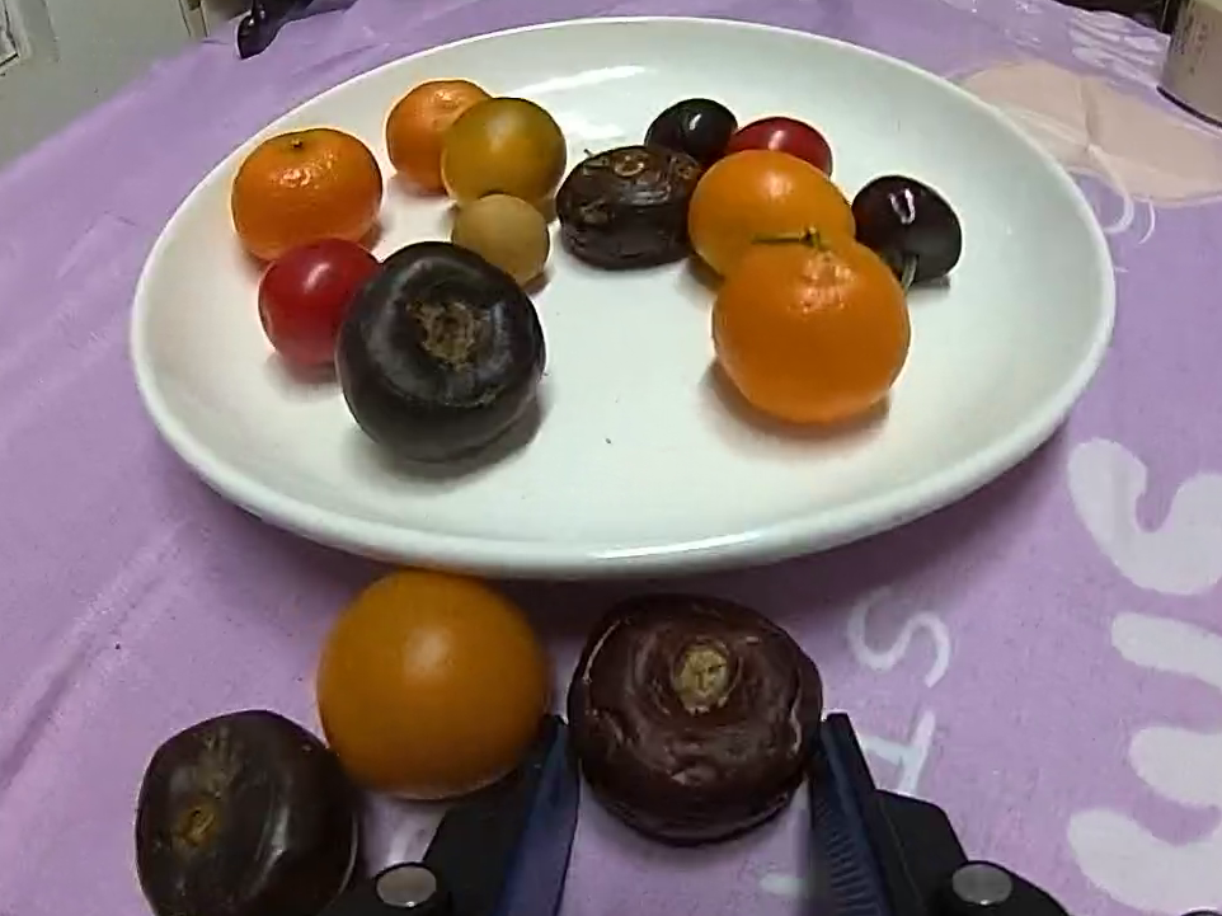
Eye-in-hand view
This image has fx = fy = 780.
the dark wrinkled fruit at 691,695, width
Report lengths in m. A rough figure will do. Format: JSON
=> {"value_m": 0.04}
If I drew a straight line from the small can at 1220,52 to the dark wrinkled fruit at 691,695, how long would it be (m)? A rough figure will do. Format: JSON
=> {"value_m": 0.47}
Is it the small can at 1220,52 or the white plate at 634,471 that's closer to the camera? Format: JSON
=> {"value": "white plate"}
Could you estimate how far the orange at 302,184 is from the camera (m)? A rough figure will do. Format: JSON
=> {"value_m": 0.18}
